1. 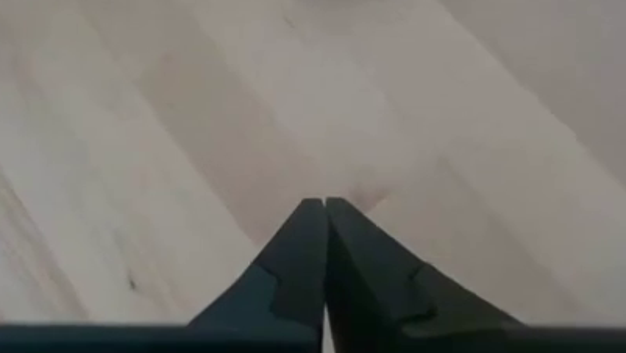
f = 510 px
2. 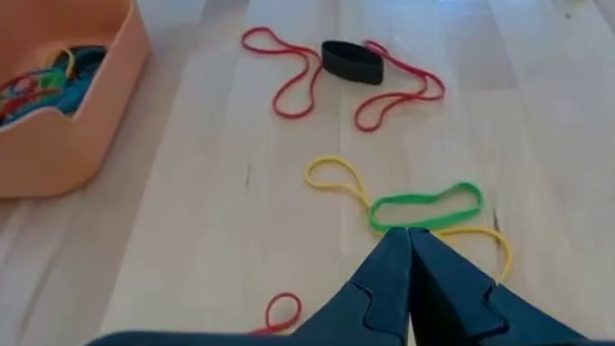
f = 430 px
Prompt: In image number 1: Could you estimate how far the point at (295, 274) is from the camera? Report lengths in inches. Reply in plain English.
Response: The point at (295, 274) sits about 3 inches away.

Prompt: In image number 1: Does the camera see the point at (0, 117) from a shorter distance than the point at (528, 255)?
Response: no

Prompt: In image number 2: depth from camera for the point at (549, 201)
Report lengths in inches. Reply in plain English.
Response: 10 inches from the camera.

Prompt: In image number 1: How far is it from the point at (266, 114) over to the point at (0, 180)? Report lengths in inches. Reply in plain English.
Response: Straight line: 6 inches.

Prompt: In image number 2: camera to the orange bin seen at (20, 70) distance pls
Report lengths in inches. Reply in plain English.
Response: Its depth is about 16 inches.

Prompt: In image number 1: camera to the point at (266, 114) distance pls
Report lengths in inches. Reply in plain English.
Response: It's roughly 10 inches from the lens.

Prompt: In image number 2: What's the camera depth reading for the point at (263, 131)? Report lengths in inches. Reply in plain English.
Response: I'd say 13 inches.

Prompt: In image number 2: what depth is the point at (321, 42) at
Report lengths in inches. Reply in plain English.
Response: 15 inches from the camera.

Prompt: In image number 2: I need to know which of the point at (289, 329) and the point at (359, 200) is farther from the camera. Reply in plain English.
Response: Farther: the point at (359, 200)

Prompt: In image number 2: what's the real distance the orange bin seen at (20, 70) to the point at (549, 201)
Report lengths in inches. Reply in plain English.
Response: ~18 inches

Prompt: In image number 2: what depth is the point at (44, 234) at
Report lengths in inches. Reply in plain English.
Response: Estimated at 12 inches.

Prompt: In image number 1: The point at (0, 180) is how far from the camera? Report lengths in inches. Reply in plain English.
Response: Estimated at 11 inches.

